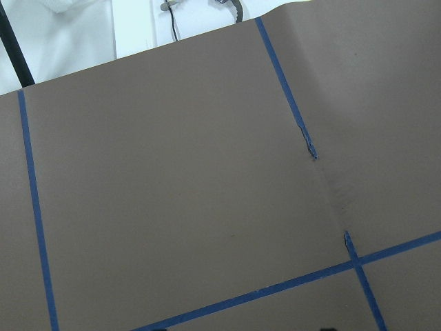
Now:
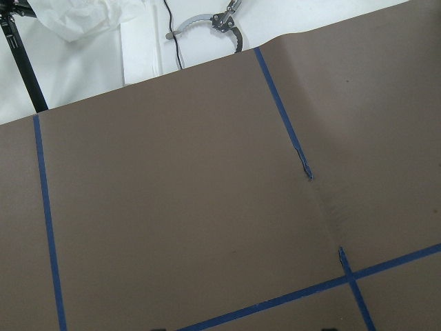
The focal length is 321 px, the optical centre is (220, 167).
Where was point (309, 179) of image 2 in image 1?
[314, 159]
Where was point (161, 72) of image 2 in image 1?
[155, 44]
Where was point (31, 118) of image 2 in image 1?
[15, 93]
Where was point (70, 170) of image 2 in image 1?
[58, 149]
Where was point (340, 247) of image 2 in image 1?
[345, 231]
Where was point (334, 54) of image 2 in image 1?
[342, 25]
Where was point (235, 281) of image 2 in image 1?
[234, 266]
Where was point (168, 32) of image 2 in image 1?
[163, 2]
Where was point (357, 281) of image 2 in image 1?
[363, 266]
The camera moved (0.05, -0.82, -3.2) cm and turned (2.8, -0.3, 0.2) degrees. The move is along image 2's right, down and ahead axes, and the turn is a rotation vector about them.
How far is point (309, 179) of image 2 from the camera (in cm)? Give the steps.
Same point in image 1: (314, 159)
Lens distortion: small
With the camera's turn undone = (314, 159) rotated by (-2.8, 0.3, -0.2) degrees = (316, 174)
Parallax in x = 316 − 309 = 7 px, too small to triangulate
Depth by eye ≈ 48.7 cm
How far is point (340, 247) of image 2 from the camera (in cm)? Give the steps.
Same point in image 1: (345, 231)
Lens distortion: small
With the camera's turn undone = (345, 231) rotated by (-2.8, 0.3, -0.2) degrees = (349, 247)
Parallax in x = 349 − 340 = 9 px, too small to triangulate
Depth by eye ≈ 45.5 cm
